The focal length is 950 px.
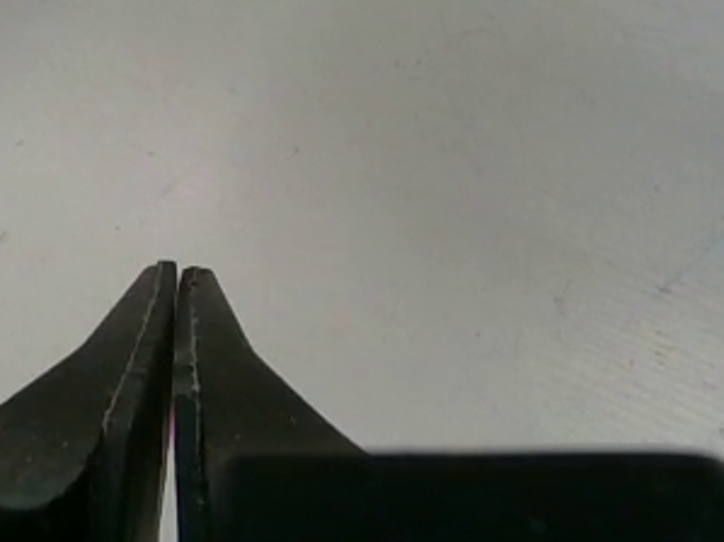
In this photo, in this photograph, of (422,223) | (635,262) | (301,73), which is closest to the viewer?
(635,262)

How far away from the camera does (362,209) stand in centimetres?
36.3

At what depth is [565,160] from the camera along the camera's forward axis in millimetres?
348

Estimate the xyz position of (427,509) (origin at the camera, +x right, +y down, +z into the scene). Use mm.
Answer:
(2, 8, 35)

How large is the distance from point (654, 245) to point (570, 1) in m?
0.098

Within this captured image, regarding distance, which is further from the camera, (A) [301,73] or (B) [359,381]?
(A) [301,73]

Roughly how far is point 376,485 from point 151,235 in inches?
14.17

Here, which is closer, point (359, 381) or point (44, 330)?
point (359, 381)

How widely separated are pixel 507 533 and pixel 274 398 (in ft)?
0.202

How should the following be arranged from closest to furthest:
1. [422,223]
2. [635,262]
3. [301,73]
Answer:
1. [635,262]
2. [422,223]
3. [301,73]

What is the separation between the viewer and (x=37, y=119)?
1.349 ft

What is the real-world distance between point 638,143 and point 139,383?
0.279 meters

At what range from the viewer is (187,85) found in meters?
0.395

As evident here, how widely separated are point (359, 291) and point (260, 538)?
1.058 ft

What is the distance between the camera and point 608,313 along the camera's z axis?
0.333m

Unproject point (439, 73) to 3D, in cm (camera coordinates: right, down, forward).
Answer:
(2.9, -7.6, 36.8)

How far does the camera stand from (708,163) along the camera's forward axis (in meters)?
0.336

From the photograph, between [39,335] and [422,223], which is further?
[39,335]

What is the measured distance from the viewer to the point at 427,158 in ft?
1.183

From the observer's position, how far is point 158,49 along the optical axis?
0.403 meters

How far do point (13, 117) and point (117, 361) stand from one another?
350mm

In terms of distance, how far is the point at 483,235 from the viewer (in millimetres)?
349

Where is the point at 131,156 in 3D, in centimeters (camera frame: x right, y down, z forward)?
(-9.8, -4.9, 39.4)
